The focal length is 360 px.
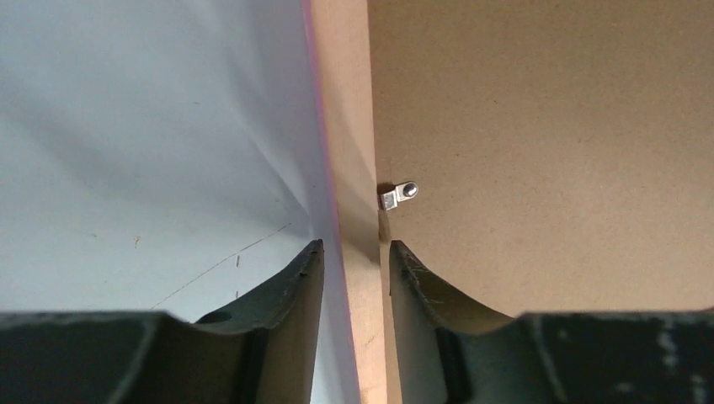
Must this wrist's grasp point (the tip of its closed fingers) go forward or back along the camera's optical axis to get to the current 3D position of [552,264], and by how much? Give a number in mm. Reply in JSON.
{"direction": "forward", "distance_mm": 45}

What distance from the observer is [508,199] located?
0.160m

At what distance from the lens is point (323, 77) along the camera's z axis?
0.104 metres

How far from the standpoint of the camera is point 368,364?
182 millimetres

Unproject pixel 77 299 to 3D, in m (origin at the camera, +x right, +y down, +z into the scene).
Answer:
(-0.111, 0.038, 0.140)

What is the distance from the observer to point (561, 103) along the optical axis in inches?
5.50

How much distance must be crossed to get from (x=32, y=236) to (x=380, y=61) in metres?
0.132

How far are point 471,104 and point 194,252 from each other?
0.119 m

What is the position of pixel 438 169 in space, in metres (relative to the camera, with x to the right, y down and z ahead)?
(0.031, -0.013, 0.141)

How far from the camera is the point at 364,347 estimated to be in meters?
0.173

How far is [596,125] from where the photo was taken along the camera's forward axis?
0.494 ft

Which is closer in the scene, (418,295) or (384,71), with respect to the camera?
(418,295)

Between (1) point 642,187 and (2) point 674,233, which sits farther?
(2) point 674,233

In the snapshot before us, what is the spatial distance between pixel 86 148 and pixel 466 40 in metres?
0.126

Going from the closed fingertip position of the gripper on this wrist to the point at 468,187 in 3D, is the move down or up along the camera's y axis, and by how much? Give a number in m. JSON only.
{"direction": "up", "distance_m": 0.025}

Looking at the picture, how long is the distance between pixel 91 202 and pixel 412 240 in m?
0.121

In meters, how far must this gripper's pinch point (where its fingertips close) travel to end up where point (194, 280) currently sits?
0.069

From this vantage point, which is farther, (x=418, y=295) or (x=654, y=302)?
(x=654, y=302)

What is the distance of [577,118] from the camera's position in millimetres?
145

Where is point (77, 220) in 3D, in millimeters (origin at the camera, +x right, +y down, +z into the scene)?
(-97, 6, 124)

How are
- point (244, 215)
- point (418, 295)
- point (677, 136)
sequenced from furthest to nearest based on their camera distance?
point (677, 136), point (244, 215), point (418, 295)

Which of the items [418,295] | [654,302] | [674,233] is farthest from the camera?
[654,302]

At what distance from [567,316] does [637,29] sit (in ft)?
0.486

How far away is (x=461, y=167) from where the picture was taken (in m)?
0.143

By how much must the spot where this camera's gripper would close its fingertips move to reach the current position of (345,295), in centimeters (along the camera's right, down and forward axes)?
(-0.4, 2.1, 0.5)

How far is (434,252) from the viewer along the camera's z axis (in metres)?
0.166

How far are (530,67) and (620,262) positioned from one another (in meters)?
0.149
